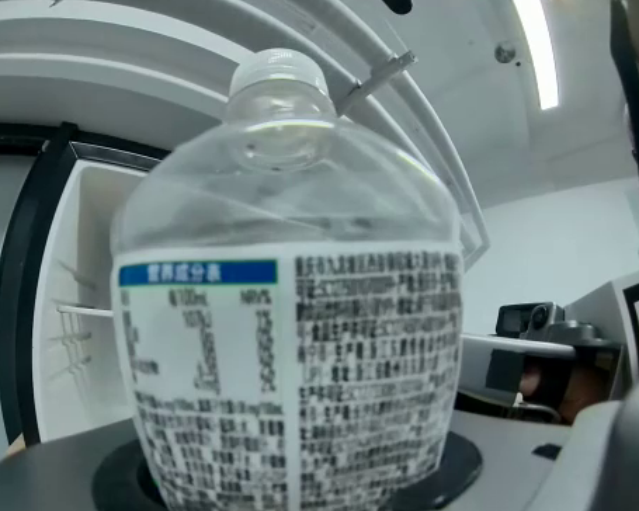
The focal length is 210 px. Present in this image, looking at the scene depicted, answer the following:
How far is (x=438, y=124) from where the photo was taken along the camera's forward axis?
3.179 ft

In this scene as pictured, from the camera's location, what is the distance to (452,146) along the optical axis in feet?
3.64

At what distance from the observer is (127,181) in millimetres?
178

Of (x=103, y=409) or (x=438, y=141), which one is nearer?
(x=103, y=409)

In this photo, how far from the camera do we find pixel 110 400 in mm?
201

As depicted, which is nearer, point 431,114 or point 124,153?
point 124,153

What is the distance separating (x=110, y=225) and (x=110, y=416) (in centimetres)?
33.3

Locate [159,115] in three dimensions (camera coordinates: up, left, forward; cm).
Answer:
(57.0, 58.2, 61.9)

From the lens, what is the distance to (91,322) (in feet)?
0.68

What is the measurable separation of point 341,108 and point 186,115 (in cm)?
65.0

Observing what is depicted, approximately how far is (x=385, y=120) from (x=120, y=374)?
132.2 cm

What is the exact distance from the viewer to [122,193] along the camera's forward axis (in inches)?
7.38

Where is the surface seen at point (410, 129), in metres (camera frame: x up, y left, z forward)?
(0.699, -0.513, 1.098)

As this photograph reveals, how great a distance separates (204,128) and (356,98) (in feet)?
2.09

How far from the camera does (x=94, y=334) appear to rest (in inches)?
8.39

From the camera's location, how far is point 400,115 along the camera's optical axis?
3.335 ft

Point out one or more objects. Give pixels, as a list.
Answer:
- bottle (292, 336)

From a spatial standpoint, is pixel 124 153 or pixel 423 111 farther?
pixel 423 111
